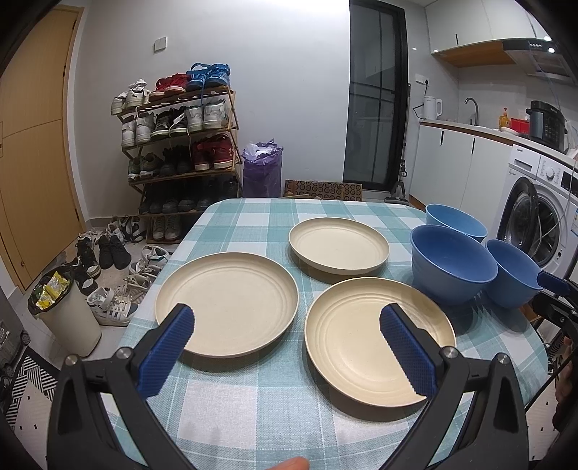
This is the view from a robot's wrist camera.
(1) Between the counter at pixel (253, 409) and the surface at (306, 135), which is further from where the shot was taken?
A: the surface at (306, 135)
B: the counter at pixel (253, 409)
Solution: A: the surface at (306, 135)
(2) Between the surface at (168, 407) and the surface at (206, 134), which is further from where the shot was taken?
A: the surface at (168, 407)
B: the surface at (206, 134)
Solution: B: the surface at (206, 134)
(3) Between the surface at (255, 201) and the surface at (283, 90), which is further from where the shot was taken?
A: the surface at (255, 201)
B: the surface at (283, 90)
Solution: B: the surface at (283, 90)
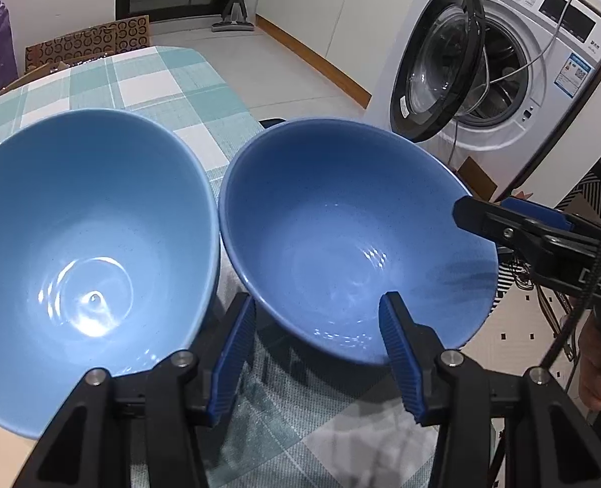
(4) Between the lighter bowl at pixel (71, 227) and the darker bowl at pixel (346, 227), which is further from where the shot was taken?
A: the lighter bowl
B: the darker bowl
Solution: B: the darker bowl
(5) Between the bench at pixel (146, 77) and the surface at (80, 125), which is further from where the shot was taken?
A: the bench at pixel (146, 77)
B: the surface at (80, 125)
Solution: A: the bench at pixel (146, 77)
(6) Between the surface at (555, 193) and the surface at (247, 220), which is further from where the shot was taken?
A: the surface at (555, 193)
B: the surface at (247, 220)
Solution: A: the surface at (555, 193)
